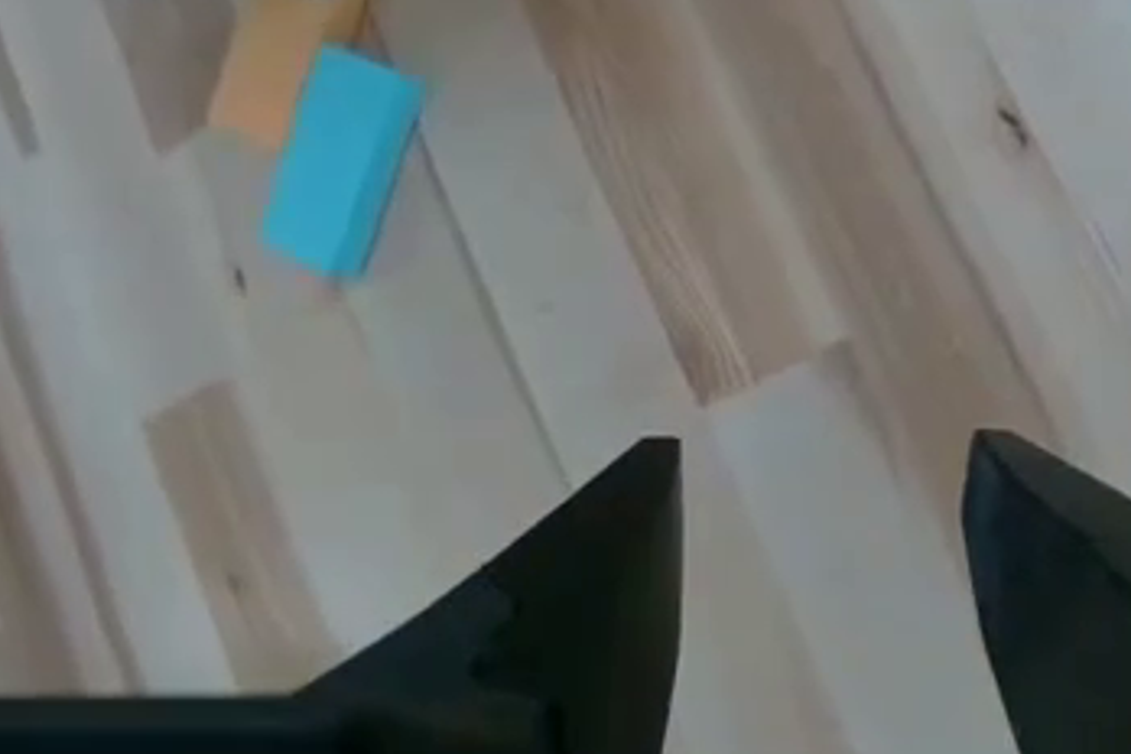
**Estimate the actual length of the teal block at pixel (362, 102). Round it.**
0.06 m

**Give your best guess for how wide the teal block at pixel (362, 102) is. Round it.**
0.03 m

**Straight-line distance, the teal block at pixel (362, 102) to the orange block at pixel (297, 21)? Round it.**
0.03 m

